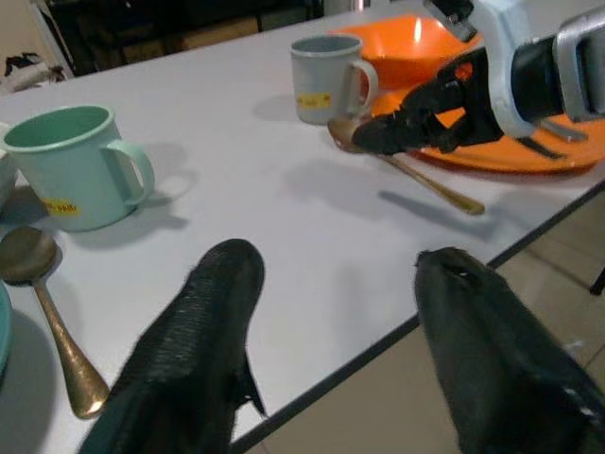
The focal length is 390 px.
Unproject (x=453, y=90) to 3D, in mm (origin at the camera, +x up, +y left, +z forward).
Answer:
(84, -87, 230)

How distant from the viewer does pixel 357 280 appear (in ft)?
0.872

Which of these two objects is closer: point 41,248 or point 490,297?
point 490,297

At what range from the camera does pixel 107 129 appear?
0.286m

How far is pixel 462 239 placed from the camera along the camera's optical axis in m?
0.289

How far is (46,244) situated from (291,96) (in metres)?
0.339

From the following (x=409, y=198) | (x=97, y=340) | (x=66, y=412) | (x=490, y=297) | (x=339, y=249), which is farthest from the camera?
(x=409, y=198)

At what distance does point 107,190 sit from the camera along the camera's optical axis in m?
0.303

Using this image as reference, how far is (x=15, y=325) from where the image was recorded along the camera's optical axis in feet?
0.819

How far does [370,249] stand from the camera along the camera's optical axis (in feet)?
0.943

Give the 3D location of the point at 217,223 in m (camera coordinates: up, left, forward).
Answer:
(0.005, 0.074, 0.318)

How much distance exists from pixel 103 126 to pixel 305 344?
21.6 cm

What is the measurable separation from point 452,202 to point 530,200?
2.51 inches

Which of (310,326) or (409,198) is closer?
(310,326)

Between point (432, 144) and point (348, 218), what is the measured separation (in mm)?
92

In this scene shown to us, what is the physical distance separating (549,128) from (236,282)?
411 millimetres

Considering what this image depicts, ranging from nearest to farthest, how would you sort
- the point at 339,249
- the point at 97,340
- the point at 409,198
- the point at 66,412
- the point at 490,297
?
the point at 490,297 < the point at 66,412 < the point at 97,340 < the point at 339,249 < the point at 409,198

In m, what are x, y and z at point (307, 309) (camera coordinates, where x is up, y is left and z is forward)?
(-0.052, 0.000, 0.250)

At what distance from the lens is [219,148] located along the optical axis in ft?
1.367

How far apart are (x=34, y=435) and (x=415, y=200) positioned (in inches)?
11.67

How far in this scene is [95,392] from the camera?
0.211m

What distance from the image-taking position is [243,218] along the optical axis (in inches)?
12.68
